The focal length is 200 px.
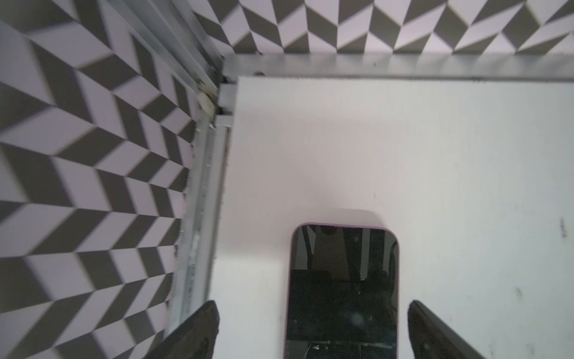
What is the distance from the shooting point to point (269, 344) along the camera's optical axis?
0.139 meters

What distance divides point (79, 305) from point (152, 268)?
0.052 m

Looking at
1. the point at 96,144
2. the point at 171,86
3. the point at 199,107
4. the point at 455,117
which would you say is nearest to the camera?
the point at 96,144

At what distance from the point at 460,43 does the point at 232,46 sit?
0.648 feet

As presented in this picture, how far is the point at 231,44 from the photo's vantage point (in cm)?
18.5

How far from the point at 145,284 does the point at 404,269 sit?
0.691 feet

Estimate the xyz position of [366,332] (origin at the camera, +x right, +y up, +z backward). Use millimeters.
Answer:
(37, -82, -129)

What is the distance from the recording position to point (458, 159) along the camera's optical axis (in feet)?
0.485

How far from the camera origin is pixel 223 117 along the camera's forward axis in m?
0.182

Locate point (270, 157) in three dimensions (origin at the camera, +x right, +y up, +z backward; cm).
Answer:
(-3.0, 2.8, -16.0)

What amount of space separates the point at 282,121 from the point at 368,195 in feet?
0.288

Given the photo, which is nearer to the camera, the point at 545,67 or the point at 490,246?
the point at 490,246

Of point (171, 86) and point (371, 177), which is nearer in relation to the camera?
point (371, 177)

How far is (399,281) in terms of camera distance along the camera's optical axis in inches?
5.26

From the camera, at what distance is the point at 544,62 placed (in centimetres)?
16.3

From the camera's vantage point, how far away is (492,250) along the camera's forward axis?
0.137 meters

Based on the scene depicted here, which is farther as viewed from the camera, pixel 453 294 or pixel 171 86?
pixel 171 86

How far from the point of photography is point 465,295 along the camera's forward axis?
0.439 ft

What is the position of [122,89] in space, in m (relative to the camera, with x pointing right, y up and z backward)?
(-0.134, 0.072, -0.144)

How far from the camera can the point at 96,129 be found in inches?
5.12

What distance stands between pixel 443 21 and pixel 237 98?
0.553ft

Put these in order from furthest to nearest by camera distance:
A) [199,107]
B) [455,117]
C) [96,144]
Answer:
[199,107] → [455,117] → [96,144]

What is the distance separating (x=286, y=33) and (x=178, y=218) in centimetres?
19.4
